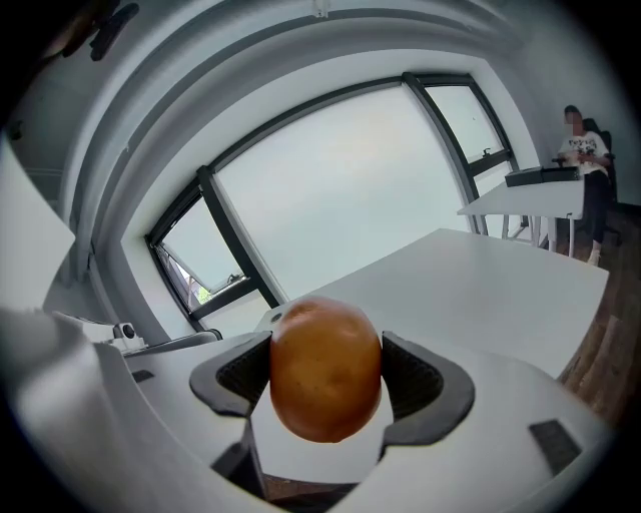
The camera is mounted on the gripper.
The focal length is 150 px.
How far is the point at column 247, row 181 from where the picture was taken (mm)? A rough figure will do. 898 mm.
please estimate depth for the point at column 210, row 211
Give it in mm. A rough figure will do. 852 mm.
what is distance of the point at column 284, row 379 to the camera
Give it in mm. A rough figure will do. 68 mm.
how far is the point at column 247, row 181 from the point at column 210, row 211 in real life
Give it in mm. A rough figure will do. 320 mm.
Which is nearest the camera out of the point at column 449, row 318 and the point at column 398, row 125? The point at column 449, row 318.
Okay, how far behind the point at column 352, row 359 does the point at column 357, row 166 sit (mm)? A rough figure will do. 795 mm.
